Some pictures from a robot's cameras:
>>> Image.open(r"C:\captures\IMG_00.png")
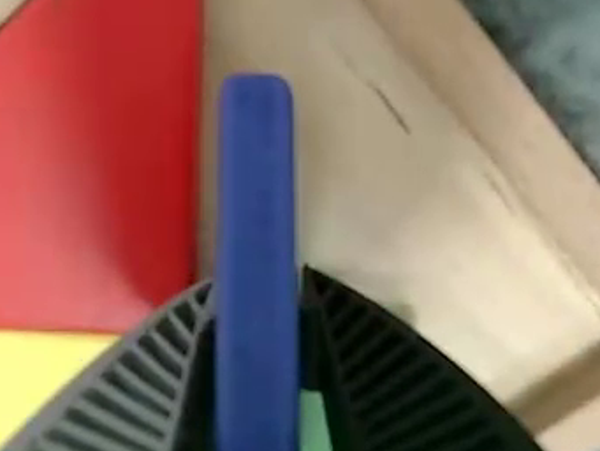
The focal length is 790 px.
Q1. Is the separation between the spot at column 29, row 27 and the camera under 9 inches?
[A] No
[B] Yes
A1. [B] Yes

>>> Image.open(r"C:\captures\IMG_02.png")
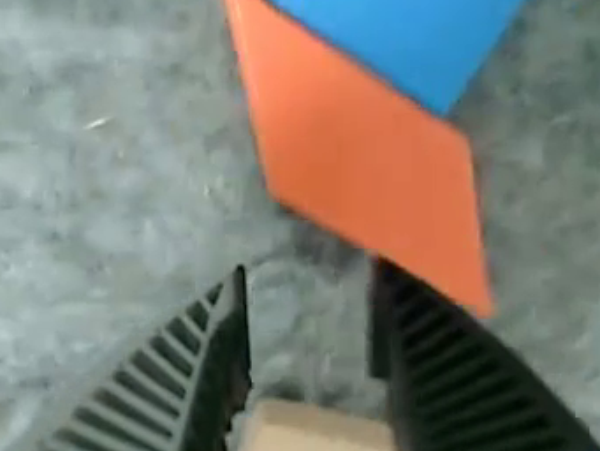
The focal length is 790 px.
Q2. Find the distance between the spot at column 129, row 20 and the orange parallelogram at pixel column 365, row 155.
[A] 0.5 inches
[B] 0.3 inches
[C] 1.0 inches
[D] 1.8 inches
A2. [D] 1.8 inches

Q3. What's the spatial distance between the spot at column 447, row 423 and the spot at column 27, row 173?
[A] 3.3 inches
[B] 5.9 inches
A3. [A] 3.3 inches

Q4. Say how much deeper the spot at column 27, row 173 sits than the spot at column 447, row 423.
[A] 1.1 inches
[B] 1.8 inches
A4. [B] 1.8 inches

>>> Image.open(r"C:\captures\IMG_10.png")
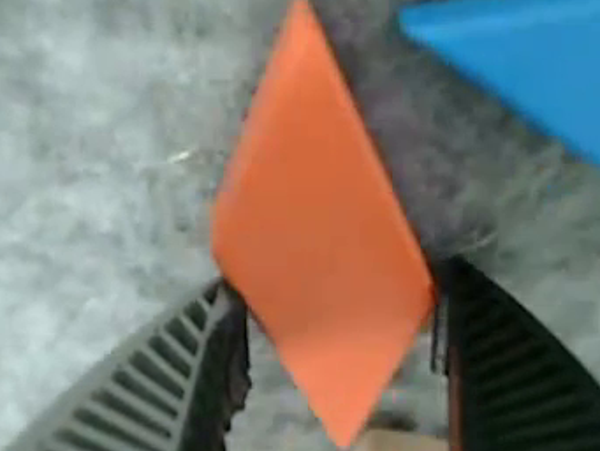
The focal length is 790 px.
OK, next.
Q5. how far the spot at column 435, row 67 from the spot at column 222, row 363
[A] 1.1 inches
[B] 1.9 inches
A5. [B] 1.9 inches

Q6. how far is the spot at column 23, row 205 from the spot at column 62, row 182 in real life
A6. 0.3 inches.

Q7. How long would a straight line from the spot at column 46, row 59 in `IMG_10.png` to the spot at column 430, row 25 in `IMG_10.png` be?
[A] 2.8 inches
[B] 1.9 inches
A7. [B] 1.9 inches

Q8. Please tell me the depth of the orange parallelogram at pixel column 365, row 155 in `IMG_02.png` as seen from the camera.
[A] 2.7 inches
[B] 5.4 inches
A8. [B] 5.4 inches

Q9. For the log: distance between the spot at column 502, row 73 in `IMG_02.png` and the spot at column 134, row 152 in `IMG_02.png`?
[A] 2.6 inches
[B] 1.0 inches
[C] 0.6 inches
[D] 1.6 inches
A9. [A] 2.6 inches

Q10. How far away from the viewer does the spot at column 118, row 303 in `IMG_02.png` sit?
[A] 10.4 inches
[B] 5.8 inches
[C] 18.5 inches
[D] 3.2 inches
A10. [B] 5.8 inches

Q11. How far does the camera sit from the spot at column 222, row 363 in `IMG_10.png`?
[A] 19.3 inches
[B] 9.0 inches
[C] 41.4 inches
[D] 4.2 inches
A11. [D] 4.2 inches

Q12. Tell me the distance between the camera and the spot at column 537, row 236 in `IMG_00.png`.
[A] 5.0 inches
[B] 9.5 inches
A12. [A] 5.0 inches

